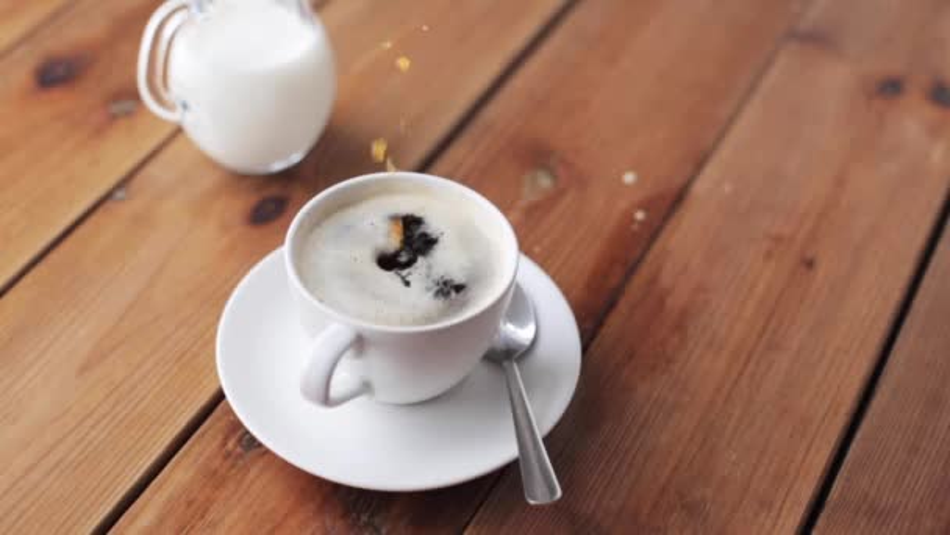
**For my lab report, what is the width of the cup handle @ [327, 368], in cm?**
2.5 cm

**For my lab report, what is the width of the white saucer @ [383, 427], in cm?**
14.2 cm

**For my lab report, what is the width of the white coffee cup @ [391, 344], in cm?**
8.9 cm

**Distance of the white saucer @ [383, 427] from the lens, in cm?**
59.1 cm

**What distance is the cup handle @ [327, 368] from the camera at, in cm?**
55.3 cm

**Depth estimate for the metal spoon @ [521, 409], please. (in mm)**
591 mm

